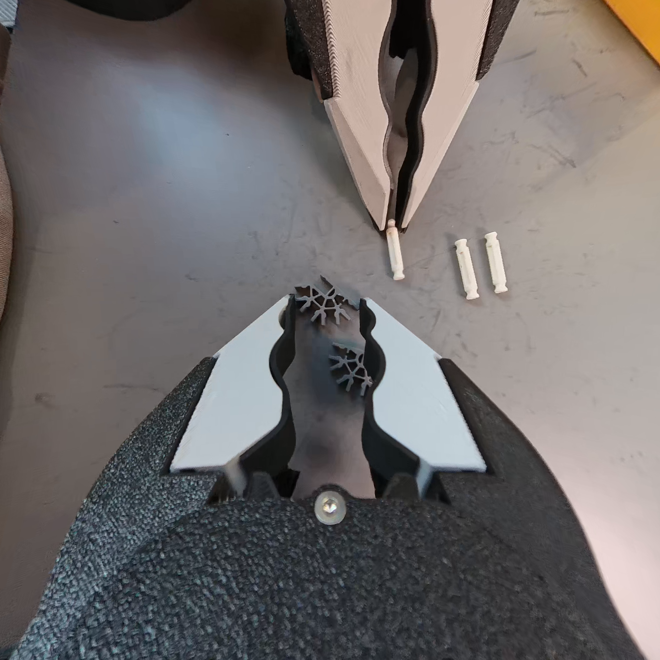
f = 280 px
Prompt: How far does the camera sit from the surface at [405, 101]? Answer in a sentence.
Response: The photo places the surface at [405, 101] at a depth of 5.7 inches.

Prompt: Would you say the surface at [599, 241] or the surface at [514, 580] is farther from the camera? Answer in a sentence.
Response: In terms of distance to the camera, between the surface at [599, 241] and the surface at [514, 580] the larger belongs to the surface at [599, 241].

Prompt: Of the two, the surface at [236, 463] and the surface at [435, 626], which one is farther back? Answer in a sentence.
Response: Seen from the camera, of the surface at [236, 463] and the surface at [435, 626] the further one is the surface at [236, 463].

